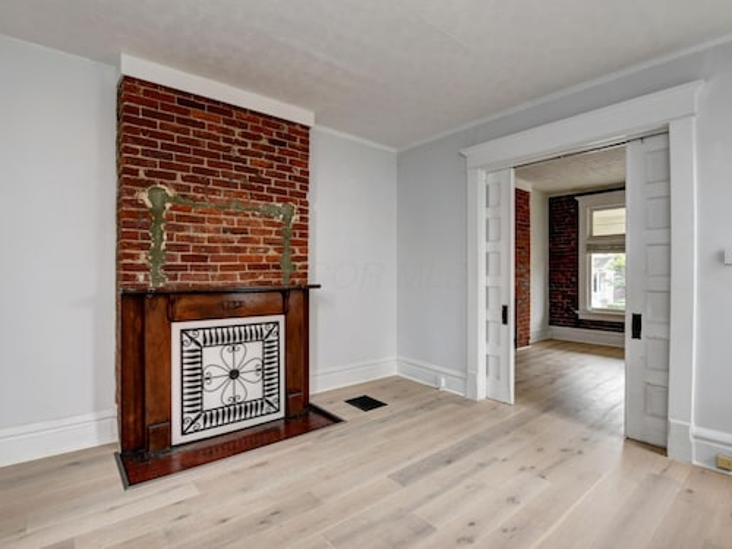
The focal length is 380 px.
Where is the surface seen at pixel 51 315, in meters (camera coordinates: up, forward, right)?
(-0.29, 2.72, -2.23)

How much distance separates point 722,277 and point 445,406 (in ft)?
7.72

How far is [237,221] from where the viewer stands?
3.18 metres

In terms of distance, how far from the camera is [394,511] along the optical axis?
6.72ft

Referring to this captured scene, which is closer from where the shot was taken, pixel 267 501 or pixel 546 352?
pixel 267 501

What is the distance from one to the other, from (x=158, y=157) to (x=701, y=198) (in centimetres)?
383

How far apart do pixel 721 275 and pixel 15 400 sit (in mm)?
4793

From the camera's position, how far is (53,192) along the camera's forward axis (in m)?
2.72

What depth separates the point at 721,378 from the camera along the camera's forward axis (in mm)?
2425

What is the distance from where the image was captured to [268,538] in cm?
185

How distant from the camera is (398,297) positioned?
4.75 metres

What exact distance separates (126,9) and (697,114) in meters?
3.68

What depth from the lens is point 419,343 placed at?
449 cm

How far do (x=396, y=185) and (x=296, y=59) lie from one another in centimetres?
225

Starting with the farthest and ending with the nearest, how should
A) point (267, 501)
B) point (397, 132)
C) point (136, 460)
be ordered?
point (397, 132)
point (136, 460)
point (267, 501)

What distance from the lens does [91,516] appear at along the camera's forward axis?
6.66 feet

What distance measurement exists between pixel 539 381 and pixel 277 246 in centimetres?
345

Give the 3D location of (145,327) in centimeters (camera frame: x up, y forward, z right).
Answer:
(-38, 271, -156)

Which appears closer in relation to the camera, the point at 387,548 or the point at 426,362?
the point at 387,548

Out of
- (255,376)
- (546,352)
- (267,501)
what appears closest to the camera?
(267,501)

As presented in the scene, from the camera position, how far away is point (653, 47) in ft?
8.26

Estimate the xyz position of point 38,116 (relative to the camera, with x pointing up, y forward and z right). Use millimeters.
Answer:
(1107, 2676, -2286)

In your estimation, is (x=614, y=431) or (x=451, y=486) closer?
(x=451, y=486)
